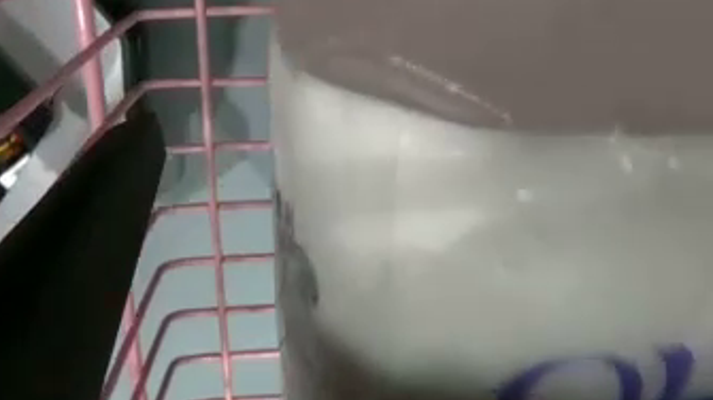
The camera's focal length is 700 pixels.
<question>Which sits closer to the camera, the surface at 5,171 or the surface at 20,60, in this frame?
A) the surface at 5,171 B) the surface at 20,60</question>
<answer>B) the surface at 20,60</answer>
<question>Could you estimate how far the surface at 26,13 is from the camera?
A) 123 cm B) 259 cm C) 58 cm D) 548 cm</question>
<answer>C) 58 cm</answer>
<question>Tell me the distance from the viewpoint to the surface at 73,113.
A) 62 cm B) 91 cm</question>
<answer>A) 62 cm</answer>
<question>I want to know how far the surface at 26,13 is from the surface at 20,60.
A) 4 cm B) 2 cm</question>
<answer>A) 4 cm</answer>
<question>Now find how far the surface at 73,113 is from the surface at 5,171.
A) 17 cm B) 29 cm</question>
<answer>A) 17 cm</answer>
